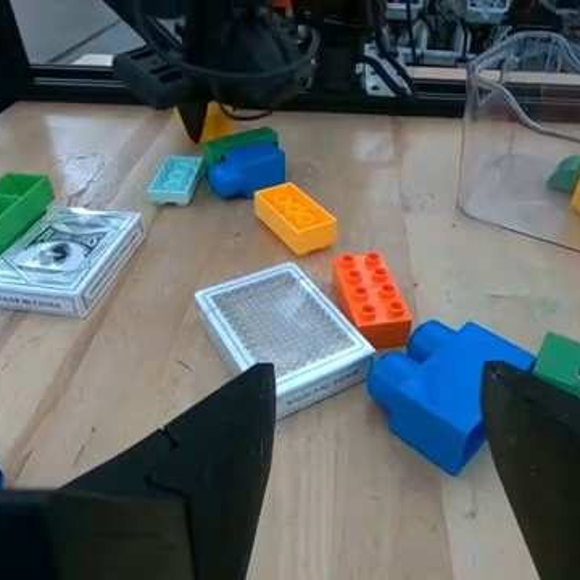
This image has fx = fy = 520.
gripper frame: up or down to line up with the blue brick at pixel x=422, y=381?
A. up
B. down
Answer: B. down
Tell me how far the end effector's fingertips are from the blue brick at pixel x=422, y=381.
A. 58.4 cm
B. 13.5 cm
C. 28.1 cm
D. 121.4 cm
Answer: B. 13.5 cm
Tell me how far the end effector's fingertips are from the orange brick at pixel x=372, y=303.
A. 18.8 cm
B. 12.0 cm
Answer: A. 18.8 cm
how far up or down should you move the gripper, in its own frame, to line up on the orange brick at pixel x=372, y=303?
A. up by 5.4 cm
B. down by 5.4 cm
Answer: B. down by 5.4 cm
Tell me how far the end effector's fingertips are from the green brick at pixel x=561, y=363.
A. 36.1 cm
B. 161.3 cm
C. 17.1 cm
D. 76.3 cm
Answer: C. 17.1 cm
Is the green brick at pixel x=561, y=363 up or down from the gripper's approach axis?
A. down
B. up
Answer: A. down
